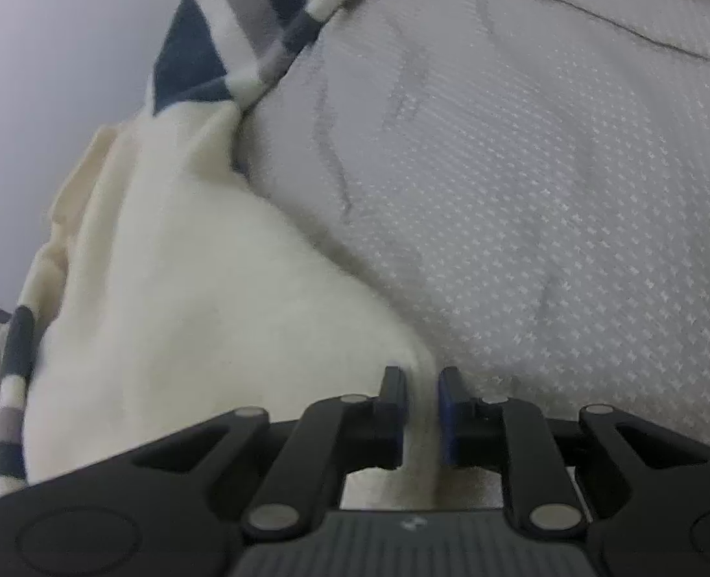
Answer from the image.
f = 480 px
Query: pixel (566, 344) or pixel (258, 23) nearer to camera
Result: The closer one is pixel (566, 344).
Query: pixel (304, 15) or pixel (684, 228) nearer to camera
Result: The closer one is pixel (684, 228).
Query: pixel (471, 84) or pixel (570, 373) nearer to camera
Result: The closer one is pixel (570, 373).
Query: Camera-to-pixel (451, 215) range? (in m)
Result: Approximately 0.189 m.
